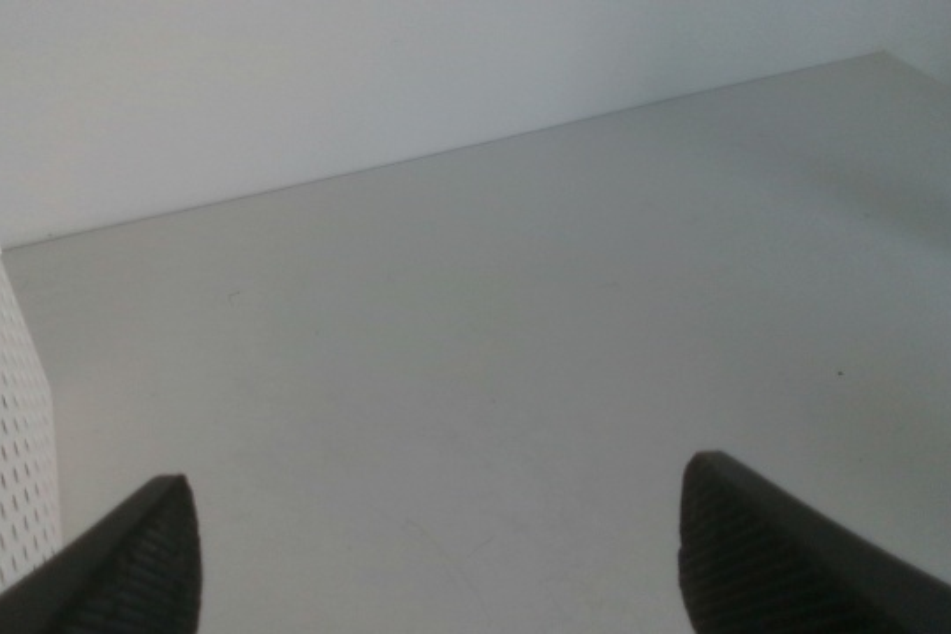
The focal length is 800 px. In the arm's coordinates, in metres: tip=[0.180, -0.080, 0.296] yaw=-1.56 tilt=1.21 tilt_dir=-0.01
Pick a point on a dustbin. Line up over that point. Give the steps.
Dustbin: at (2, 405)
Going straight down, the gripper lands: below the image
Gap right in the image ≈ -0.180 m
Gap up in the image ≈ 0.167 m
Image right, in the arm's axes = (cos(yaw), sin(yaw)) = (cos(-1.56), sin(-1.56)) = (0.011, -1.000)
Image up, in the arm's axes = (-sin(yaw), cos(yaw)) = (1.000, 0.011)
Move = gap right · image right + gap up · image up = -0.180 · (0.011, -1.000) + 0.167 · (1.000, 0.011) = (0.165, 0.182) m
New position = tip + move = (0.180, -0.080) + (0.165, 0.182) = (0.345, 0.102) m
Distance to move = √(0.165² + 0.182²) = 0.246 m
Lined up already (within 0.02 m)? 0.246 ≥ 0.02, so no
